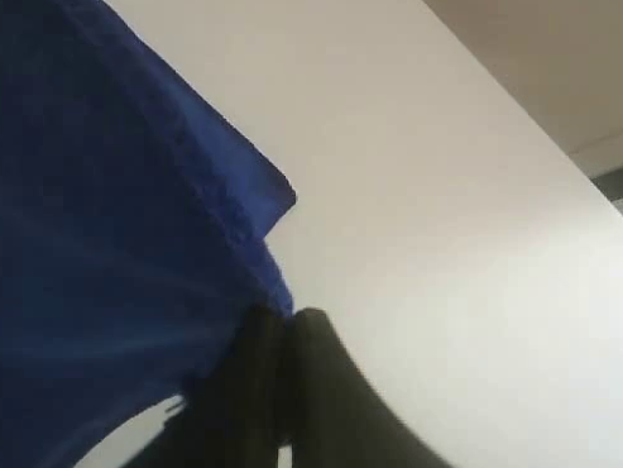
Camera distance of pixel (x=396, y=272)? 0.469 m
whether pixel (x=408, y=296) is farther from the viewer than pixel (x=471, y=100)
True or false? false
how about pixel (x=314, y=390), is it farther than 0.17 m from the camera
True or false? false
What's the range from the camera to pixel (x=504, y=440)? 0.476 m
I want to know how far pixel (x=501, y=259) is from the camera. 0.528 m
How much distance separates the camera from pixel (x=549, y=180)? 0.590 m
